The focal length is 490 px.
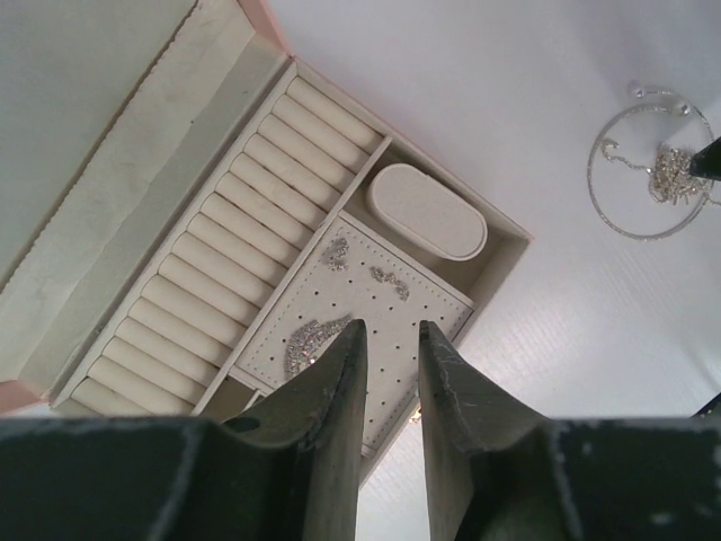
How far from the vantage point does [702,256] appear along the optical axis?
373mm

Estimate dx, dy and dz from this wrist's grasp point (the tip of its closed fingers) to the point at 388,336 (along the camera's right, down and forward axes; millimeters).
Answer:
(7, 20, 133)

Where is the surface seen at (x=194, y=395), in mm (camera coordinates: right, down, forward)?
(-95, 71, 285)

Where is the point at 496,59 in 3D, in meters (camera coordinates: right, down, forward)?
(0.099, -0.154, 0.345)

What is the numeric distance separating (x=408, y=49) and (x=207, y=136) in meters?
0.16

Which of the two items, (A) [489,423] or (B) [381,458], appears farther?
(B) [381,458]

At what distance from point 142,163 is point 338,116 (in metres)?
0.10

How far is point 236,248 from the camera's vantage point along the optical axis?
0.28 m

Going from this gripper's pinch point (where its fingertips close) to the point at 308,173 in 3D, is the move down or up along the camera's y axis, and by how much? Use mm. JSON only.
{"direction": "up", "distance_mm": 74}

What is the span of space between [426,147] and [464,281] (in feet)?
0.37

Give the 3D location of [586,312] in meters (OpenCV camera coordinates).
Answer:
(0.179, 0.033, 0.369)

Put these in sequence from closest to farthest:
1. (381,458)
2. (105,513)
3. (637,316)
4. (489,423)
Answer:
(105,513) < (489,423) < (381,458) < (637,316)

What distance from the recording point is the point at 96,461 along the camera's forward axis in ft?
0.11

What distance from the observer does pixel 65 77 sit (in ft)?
0.58

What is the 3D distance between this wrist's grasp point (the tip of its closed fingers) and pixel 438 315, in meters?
0.14

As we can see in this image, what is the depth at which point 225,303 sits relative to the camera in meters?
0.28

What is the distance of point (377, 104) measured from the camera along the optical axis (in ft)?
1.12

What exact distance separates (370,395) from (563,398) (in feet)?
0.60

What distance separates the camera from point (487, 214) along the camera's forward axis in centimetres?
27.4

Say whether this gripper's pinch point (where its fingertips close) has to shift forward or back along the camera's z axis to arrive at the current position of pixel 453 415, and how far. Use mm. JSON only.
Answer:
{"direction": "back", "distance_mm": 73}

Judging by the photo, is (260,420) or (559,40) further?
(559,40)

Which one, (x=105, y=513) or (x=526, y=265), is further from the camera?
(x=526, y=265)

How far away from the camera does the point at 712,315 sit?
1.242 ft

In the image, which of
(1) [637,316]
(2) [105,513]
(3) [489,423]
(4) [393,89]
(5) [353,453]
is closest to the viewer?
(2) [105,513]

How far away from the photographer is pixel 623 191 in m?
0.36

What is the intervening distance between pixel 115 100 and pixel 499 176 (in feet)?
0.83

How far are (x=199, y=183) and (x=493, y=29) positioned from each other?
0.23 meters
